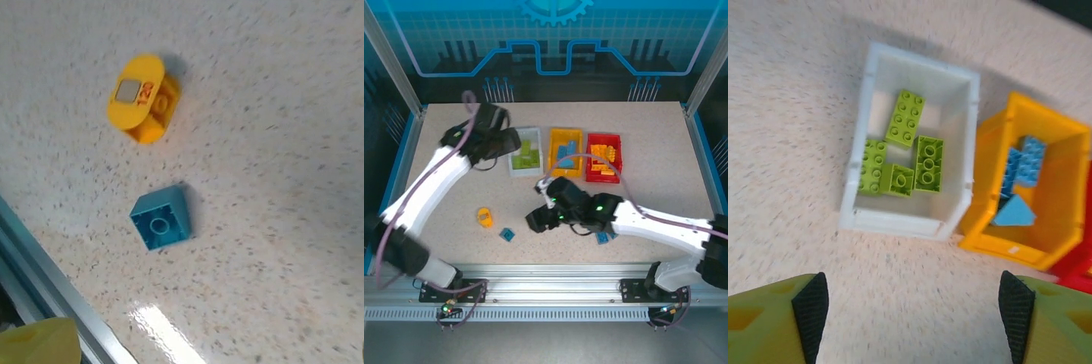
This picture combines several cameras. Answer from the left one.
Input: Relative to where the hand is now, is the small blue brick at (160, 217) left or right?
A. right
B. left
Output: B. left
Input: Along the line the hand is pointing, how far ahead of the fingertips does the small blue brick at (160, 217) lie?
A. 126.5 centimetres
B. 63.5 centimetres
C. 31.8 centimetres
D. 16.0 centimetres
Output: D. 16.0 centimetres
